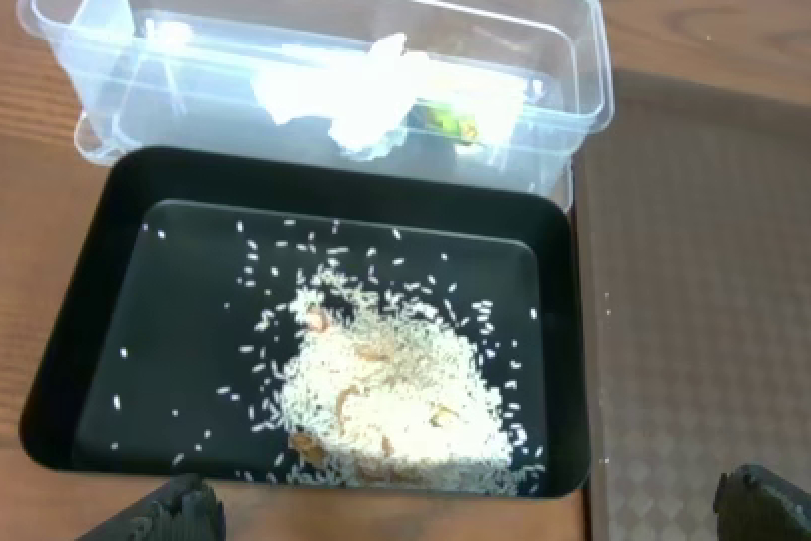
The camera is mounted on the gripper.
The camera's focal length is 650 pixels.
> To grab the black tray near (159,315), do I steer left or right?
Left.
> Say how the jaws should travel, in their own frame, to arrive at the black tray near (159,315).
Left by 17.2 centimetres; down by 11.0 centimetres; forward by 24.8 centimetres.
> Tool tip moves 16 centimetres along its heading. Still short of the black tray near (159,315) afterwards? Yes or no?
Yes.
